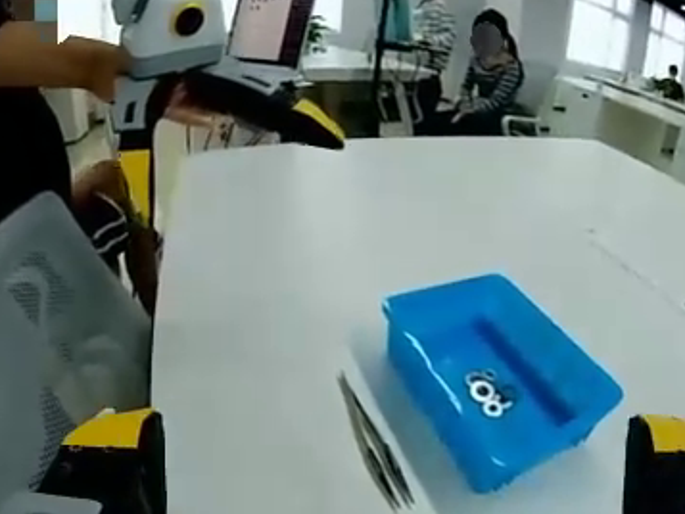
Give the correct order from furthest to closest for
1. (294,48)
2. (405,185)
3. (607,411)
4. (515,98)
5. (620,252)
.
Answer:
(515,98) > (294,48) > (405,185) > (620,252) > (607,411)

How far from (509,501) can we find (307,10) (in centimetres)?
94.6

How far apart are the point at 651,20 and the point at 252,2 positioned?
6.577 meters

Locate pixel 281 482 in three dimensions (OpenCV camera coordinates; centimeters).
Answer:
(-4.5, 14.8, 23.6)

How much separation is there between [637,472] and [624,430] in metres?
0.251

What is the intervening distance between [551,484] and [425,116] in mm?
2513

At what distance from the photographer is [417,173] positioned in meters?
0.709

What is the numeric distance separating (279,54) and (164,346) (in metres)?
0.782

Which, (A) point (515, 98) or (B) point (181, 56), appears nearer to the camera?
(B) point (181, 56)

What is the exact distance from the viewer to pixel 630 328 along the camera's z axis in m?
0.351

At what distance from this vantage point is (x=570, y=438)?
0.204 m

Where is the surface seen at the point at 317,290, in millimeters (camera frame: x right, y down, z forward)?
(-26, 34, 414)

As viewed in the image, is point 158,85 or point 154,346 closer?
point 158,85

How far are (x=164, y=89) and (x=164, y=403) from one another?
0.782ft

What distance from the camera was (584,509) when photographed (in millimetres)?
200

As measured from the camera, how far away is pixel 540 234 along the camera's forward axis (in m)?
0.526

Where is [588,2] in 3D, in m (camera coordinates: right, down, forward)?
(3.165, -3.418, 3.880)

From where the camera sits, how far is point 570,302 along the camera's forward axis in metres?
0.395

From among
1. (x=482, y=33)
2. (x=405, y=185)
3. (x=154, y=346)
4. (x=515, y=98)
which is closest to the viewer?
(x=154, y=346)

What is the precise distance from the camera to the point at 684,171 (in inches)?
74.44

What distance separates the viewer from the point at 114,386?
308mm

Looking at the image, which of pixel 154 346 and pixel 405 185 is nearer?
pixel 154 346

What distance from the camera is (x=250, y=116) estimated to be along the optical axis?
283 mm
